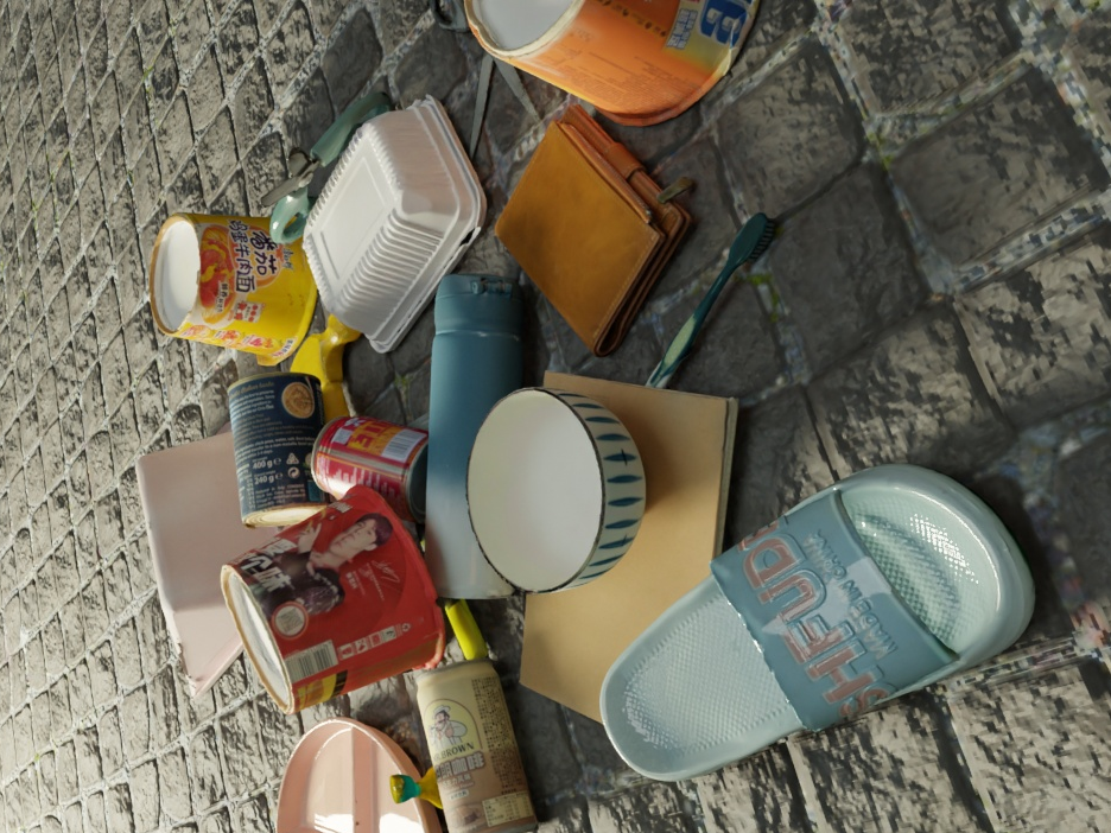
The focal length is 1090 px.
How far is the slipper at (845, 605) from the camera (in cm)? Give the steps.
Edge pixels: (601, 722), (1015, 539)
Actual size parallel to the image plane ≈ 22.1 cm
Apparent size = sqrt((1015 - 601)^2 + (722 - 539)^2) = 453 px
Depth = focal length * actual size / apparent size = 1090 * 22.1 / 453 = 53.2 cm
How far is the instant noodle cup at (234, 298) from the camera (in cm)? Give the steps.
Edge pixels: (149, 291), (317, 291)
Actual size parallel to the image plane ≈ 15.3 cm
Apparent size = 317 - 149 = 168 px
Depth = focal length * actual size / apparent size = 1090 * 15.3 / 168 = 99.3 cm
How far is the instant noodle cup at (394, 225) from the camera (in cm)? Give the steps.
Edge pixels: (454, 129), (324, 308)
Actual size parallel to the image plane ≈ 17.1 cm
Apparent size = sqrt((454 - 324)^2 + (308 - 129)^2) = 221 px
Depth = focal length * actual size / apparent size = 1090 * 17.1 / 221 = 84.3 cm
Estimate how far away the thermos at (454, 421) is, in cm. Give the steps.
Edge pixels: (481, 274), (466, 599)
Actual size parallel to the image plane ≈ 22.2 cm
Apparent size = sqrt((481 - 466)^2 + (599 - 274)^2) = 325 px
Depth = focal length * actual size / apparent size = 1090 * 22.2 / 325 = 74.5 cm
